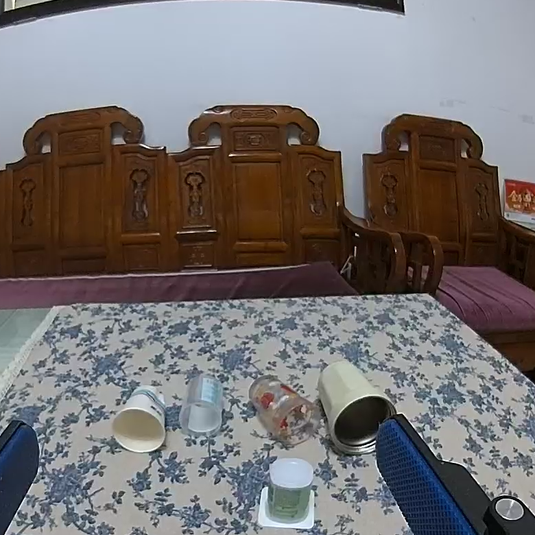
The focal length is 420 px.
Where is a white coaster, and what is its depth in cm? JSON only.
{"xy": [306, 522], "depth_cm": 41.8}
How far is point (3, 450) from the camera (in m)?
0.09
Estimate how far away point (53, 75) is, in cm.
152.9
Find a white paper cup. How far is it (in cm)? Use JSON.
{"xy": [138, 423], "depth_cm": 53.2}
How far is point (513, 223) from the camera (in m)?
1.50
